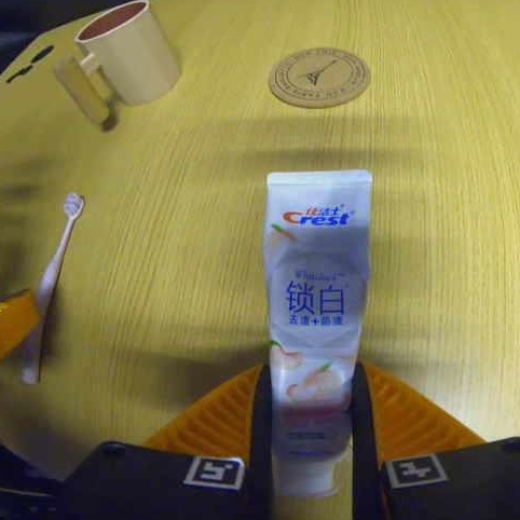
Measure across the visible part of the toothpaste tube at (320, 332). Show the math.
True span ≈ 3.2 cm
Edges: (270, 331), (361, 334)
Span in pixels = √((361 - 270)² + (334 - 331)²) = 91 px
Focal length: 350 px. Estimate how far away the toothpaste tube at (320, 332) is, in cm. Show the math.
Depth = focal length × true span / span in pixels = 350 × 3.2 / 91 = 12.3 cm
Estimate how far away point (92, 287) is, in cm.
21.5
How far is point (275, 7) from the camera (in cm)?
36.5
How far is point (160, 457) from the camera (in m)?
0.06
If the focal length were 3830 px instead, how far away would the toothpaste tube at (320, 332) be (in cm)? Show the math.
Depth = focal length × true span / span in pixels = 3830 × 3.2 / 91 = 134.7 cm
